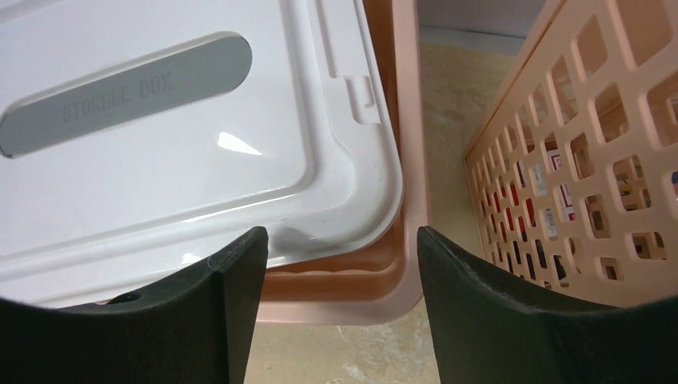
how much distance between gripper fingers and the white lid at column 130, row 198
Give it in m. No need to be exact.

I'd put it at 0.12 m.

